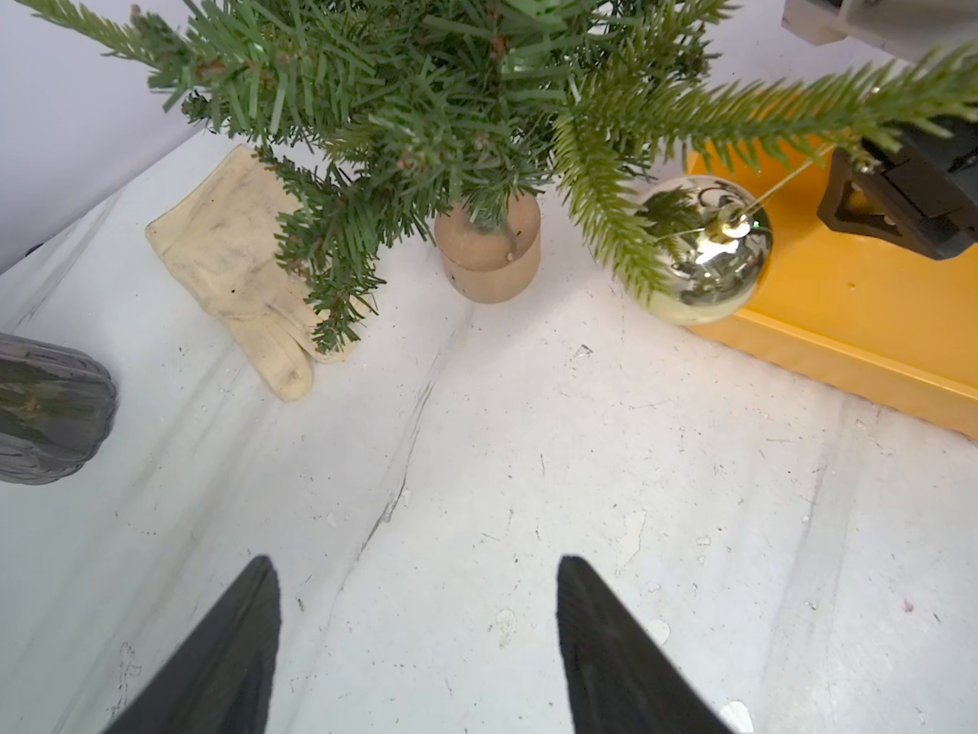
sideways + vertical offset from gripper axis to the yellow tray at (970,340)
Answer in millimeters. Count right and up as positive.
[336, -56]

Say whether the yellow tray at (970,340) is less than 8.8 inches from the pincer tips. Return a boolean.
False

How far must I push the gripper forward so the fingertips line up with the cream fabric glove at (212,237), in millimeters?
372

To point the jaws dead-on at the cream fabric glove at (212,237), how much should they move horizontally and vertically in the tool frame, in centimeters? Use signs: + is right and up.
[-20.2, -5.5]

